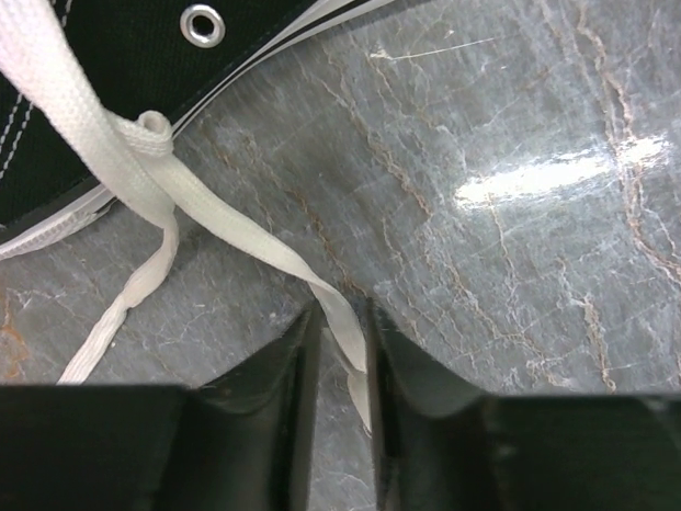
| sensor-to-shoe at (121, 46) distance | 9.0 centimetres |
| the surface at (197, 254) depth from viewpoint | 15.4 centimetres |
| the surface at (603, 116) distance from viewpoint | 11.9 centimetres |
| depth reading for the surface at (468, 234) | 13.7 centimetres |
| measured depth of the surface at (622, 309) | 13.9 centimetres |
